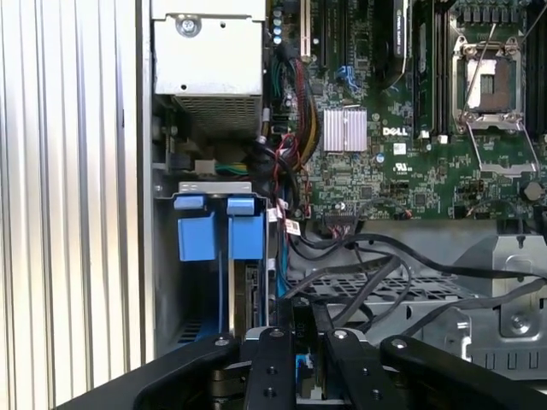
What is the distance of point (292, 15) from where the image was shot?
33.9 centimetres

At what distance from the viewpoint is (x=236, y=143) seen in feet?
1.104

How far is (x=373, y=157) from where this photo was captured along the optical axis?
0.351m

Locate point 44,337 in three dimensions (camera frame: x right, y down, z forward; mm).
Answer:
(-232, 130, 340)

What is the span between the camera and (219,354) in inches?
3.94

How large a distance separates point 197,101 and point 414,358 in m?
0.178

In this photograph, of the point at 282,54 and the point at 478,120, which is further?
the point at 478,120

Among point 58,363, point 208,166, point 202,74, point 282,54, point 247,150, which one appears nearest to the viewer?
point 202,74

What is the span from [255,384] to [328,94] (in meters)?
0.314

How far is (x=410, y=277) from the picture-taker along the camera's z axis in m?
0.337

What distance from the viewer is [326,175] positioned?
13.60 inches

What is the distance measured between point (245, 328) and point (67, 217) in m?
0.239

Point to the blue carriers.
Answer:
(247, 238)

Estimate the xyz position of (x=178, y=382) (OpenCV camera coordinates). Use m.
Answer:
(-0.025, 0.047, 0.090)

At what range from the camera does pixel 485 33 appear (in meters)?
0.354

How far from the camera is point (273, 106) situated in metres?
0.341

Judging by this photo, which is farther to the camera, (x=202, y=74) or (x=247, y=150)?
(x=247, y=150)

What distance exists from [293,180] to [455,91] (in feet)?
0.712
